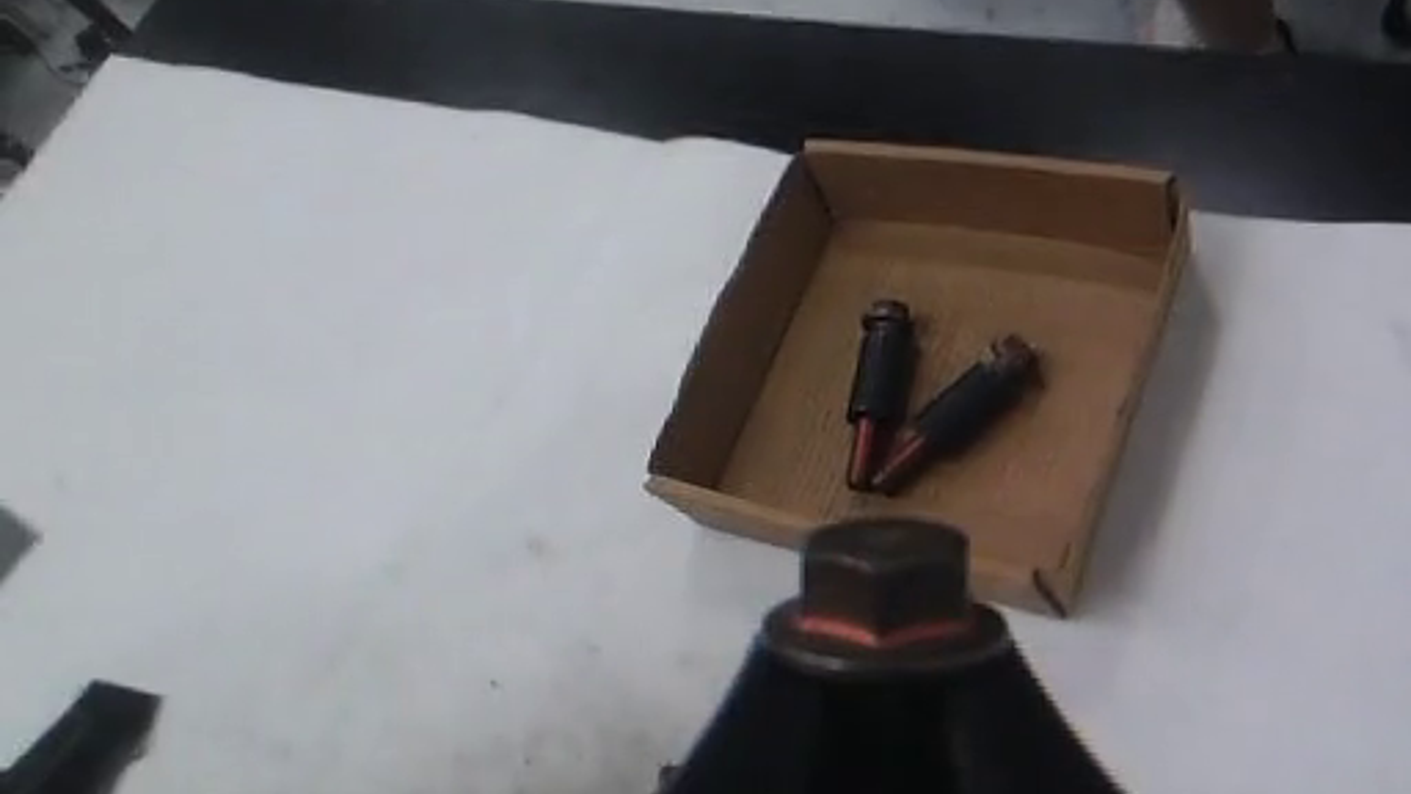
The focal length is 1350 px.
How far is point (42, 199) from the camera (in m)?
0.76
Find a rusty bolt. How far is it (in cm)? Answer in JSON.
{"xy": [877, 577], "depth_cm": 10.5}
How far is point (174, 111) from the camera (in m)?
0.76
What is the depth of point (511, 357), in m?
0.58
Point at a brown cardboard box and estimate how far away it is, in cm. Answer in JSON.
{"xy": [1062, 255], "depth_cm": 50.9}
